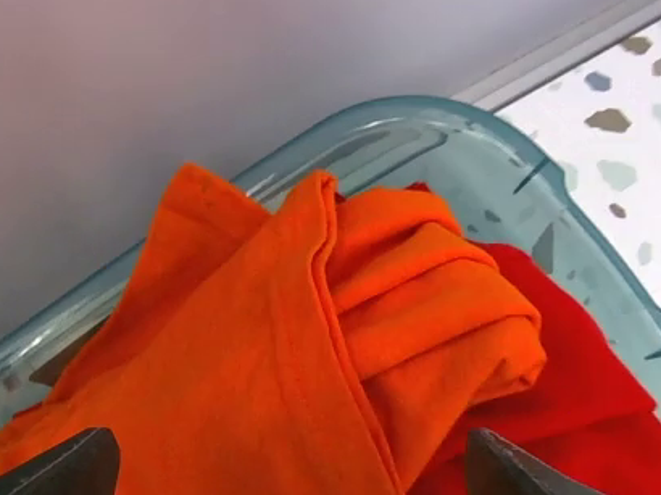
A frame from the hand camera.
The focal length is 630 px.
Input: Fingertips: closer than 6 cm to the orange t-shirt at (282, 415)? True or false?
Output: true
